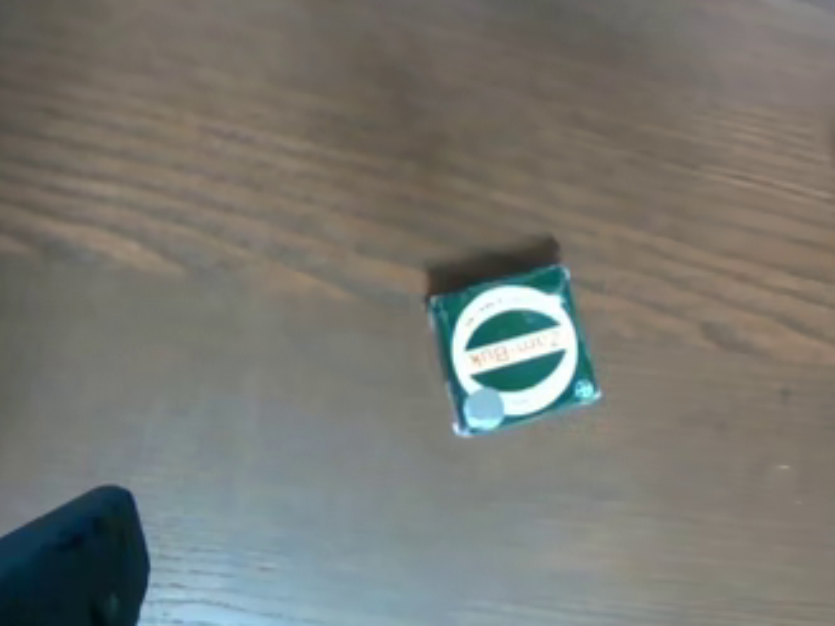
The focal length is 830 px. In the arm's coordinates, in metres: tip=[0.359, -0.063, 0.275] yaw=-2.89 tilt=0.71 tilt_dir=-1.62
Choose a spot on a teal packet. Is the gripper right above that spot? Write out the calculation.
Teal packet: at (515, 357)
Spot straight below the gripper: (374, 454)
Gap right in the picture ≈ 0.057 m
Gap up in the picture ≈ 0.042 m
Picture right, in the arm's axes = (cos(yaw), sin(yaw)) = (cos(-2.89), sin(-2.89)) = (-0.969, -0.249)
Picture up, in the arm's axes = (-sin(yaw), cos(yaw)) = (0.249, -0.969)
Move = gap right × picture right + gap up × picture up = 0.057 × (-0.969, -0.249) + 0.042 × (0.249, -0.969) = (-0.045, -0.055) m
Goal = tip + move = (0.359, -0.063) + (-0.045, -0.055) = (0.314, -0.118) m
Distance to move = √((-0.045)² + (-0.055)²) = 0.071 m
Lined up (within 0.02 m)? 0.071 ≥ 0.02, so no
